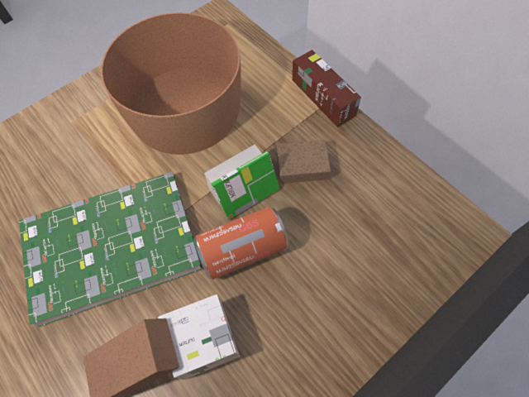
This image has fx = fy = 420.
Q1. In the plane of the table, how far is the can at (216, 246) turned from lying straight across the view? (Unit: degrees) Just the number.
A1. 23

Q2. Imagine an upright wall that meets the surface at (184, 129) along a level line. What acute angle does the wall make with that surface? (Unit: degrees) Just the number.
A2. 3

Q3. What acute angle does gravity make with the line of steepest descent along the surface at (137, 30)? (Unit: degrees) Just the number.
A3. 1

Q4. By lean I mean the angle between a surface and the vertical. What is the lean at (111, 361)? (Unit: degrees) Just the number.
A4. 58

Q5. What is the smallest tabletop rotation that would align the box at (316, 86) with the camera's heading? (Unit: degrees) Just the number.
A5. 32

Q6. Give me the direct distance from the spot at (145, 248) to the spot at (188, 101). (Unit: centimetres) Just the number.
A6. 28.7

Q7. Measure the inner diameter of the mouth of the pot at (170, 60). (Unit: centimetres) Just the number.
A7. 20.8

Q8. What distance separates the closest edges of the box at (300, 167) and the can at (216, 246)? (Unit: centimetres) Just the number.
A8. 6.2

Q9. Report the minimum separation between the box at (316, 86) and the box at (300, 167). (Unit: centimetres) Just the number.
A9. 4.8

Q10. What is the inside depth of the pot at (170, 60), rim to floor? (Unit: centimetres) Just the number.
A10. 11.2

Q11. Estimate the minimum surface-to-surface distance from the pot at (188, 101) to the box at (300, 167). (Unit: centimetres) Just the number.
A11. 8.6

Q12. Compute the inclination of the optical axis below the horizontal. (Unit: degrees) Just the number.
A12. 64

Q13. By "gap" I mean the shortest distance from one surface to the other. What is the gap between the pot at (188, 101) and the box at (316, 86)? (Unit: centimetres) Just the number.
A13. 9.7

